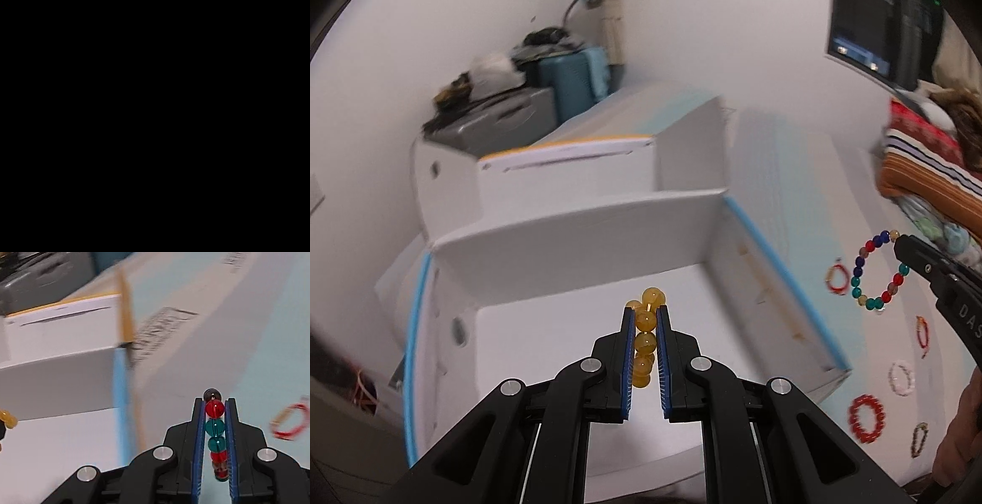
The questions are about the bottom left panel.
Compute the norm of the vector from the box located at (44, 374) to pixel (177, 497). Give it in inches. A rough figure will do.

13 in

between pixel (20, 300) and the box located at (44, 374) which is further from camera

pixel (20, 300)

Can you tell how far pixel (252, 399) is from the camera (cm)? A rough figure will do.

38 cm

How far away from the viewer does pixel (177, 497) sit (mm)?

66 mm

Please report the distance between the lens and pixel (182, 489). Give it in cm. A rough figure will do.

7 cm

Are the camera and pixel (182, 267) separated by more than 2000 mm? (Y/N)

N

